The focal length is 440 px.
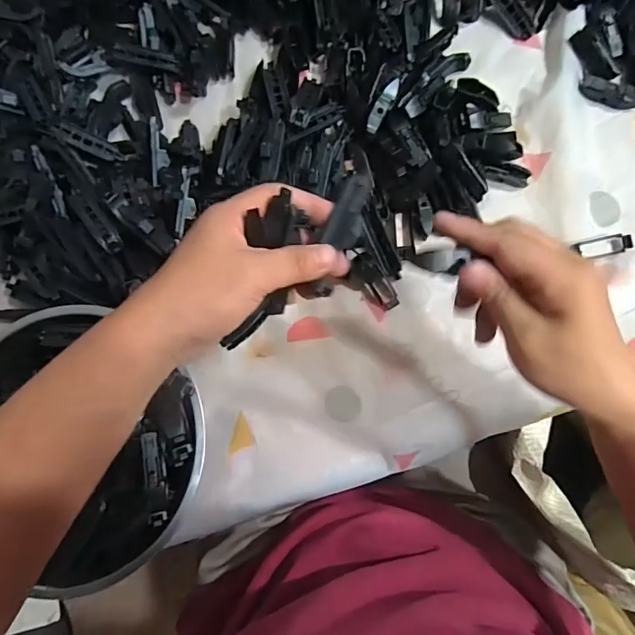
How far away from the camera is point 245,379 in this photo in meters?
0.388

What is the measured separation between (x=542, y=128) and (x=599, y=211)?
9.1 cm

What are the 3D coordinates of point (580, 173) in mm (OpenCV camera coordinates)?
(232, -127, 388)

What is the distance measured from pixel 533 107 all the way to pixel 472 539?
39.1 cm

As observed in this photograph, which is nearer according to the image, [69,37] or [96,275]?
[96,275]

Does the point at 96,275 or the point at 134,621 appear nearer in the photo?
the point at 96,275

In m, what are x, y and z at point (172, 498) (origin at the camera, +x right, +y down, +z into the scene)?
(-0.112, 0.139, 0.338)

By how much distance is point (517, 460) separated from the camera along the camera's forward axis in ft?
1.317

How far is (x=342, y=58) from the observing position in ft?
1.323

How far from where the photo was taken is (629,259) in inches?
14.69

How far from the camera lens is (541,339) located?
0.219m

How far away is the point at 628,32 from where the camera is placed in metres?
0.396

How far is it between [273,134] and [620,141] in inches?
12.06

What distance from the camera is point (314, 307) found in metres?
0.390

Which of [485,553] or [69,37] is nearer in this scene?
[485,553]

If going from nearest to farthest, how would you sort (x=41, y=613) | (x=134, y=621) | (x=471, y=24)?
(x=41, y=613) < (x=471, y=24) < (x=134, y=621)

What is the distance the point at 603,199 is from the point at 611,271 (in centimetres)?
6.5

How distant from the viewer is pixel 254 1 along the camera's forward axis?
1.376ft

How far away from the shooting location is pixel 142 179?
1.308 feet

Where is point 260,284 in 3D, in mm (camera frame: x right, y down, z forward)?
(-30, -17, 227)

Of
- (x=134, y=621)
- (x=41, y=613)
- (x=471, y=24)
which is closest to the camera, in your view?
(x=41, y=613)

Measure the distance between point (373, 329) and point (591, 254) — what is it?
0.200 metres

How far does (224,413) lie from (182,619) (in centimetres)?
21.2
